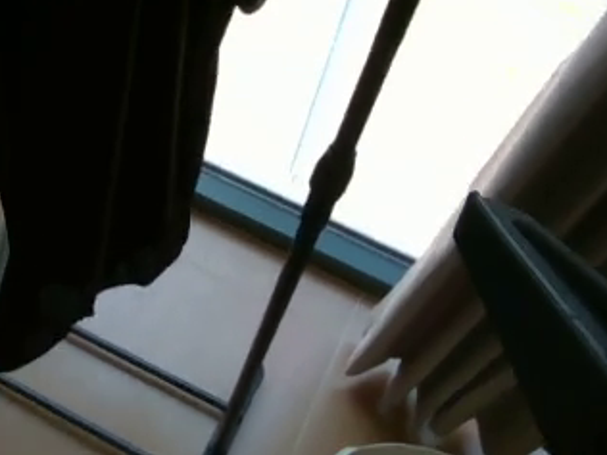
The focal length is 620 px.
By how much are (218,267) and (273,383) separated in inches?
11.73

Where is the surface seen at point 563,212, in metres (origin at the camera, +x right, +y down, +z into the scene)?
(0.338, -0.019, 0.892)

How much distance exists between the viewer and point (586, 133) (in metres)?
0.82

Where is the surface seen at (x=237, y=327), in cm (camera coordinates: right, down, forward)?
(-14.5, 21.9, 134.5)

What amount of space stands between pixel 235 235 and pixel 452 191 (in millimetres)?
497

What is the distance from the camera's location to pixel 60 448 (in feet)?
3.56

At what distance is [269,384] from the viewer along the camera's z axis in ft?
4.24

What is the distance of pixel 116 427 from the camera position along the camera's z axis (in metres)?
1.15

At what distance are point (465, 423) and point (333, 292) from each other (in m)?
0.39

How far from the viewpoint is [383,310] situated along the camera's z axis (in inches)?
49.27

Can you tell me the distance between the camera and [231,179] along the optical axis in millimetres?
1556

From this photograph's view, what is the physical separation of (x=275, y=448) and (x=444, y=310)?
0.43 metres

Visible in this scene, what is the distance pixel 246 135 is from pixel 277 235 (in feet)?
0.92

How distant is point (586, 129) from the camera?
2.700 ft

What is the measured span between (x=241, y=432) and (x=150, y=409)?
0.18 m

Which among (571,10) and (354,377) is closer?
(571,10)

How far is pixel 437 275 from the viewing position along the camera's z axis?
3.500 ft

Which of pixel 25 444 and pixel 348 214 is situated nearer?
pixel 25 444

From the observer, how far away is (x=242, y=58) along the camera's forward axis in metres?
1.43

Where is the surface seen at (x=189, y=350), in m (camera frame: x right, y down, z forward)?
(-0.241, 0.260, 1.282)

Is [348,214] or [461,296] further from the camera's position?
[348,214]
